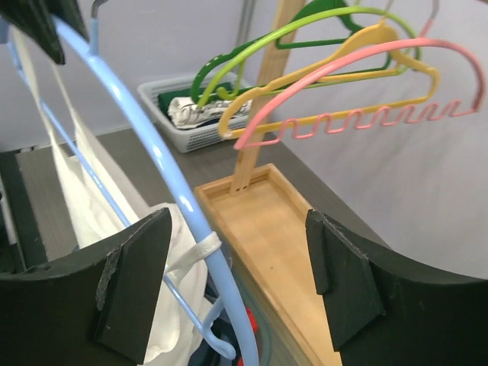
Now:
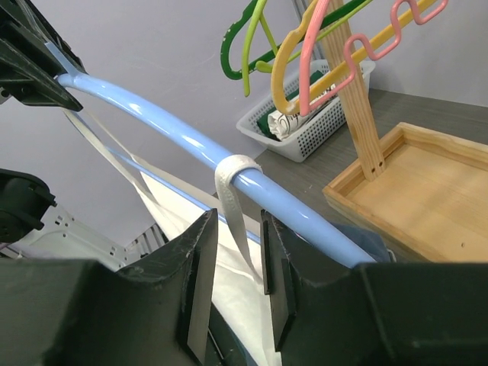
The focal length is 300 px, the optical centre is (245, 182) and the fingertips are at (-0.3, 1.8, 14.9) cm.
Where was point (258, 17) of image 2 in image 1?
[240, 61]
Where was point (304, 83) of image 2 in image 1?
[251, 135]
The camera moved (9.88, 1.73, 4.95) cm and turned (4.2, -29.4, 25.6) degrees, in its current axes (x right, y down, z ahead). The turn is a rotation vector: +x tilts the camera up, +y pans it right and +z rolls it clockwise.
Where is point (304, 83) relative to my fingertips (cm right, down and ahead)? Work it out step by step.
In image 1: (251, 135)
Lens distortion: small
Corrected for the turn = (251, 135) rotated by (-4.2, 29.4, -25.6) degrees = (395, 117)
Shift in x = 395 - 304 = 91 px
Pixels from centre = 395 - 245 = 150 px
Depth = (focal length · move right - pixels from centre · move ahead) / shift = (300 · 9.88 - 150 · 4.95) / 91 = (2964 - 742.5) / 91 = 2221.5 / 91 = 24.4 cm
Right of the camera = (x - centre x) · depth / focal length = (304 - 245) · 24.4 / 300 = 4.8 cm
Down from the camera = (y - centre y) · depth / focal length = (83 - 182) · 24.4 / 300 = -8.1 cm
Offset = (right, down, depth) - fingertips = (4.8, -8.1, 24.4) - (-0.3, 1.8, 14.9) = (5.1, -9.9, 9.5) cm
Is that point where the fingertips would close? no
